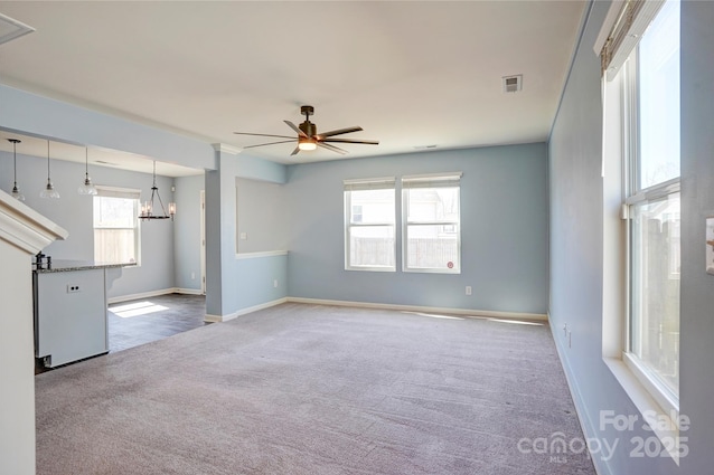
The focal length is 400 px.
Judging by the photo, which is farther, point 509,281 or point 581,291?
point 509,281

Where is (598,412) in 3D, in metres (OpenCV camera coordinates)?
(1.25, 0.91, 2.05)

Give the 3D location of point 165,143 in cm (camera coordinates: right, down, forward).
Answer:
(-231, -113, 476)

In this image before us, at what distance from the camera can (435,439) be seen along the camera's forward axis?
93.5 inches

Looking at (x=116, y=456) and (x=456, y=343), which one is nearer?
(x=116, y=456)

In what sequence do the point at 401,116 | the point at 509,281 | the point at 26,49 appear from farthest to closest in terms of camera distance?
1. the point at 509,281
2. the point at 401,116
3. the point at 26,49

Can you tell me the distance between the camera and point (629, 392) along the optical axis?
1.49m

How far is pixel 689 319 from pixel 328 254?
5956mm

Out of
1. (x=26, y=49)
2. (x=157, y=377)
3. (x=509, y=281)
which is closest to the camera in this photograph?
(x=26, y=49)

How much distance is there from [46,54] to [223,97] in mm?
1284

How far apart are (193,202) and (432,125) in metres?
5.42

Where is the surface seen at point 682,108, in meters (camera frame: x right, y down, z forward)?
(0.85, -0.34, 1.03)

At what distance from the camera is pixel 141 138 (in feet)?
14.6

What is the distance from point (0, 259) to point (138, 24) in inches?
78.4

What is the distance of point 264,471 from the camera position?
209 cm

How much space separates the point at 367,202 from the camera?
21.6 ft

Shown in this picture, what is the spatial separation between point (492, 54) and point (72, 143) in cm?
393

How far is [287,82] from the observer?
3.27 meters

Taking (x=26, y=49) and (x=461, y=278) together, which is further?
(x=461, y=278)

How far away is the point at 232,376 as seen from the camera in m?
3.47

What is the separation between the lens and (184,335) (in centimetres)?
486

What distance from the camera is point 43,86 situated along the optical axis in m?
3.33

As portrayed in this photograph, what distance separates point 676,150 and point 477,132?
3915mm
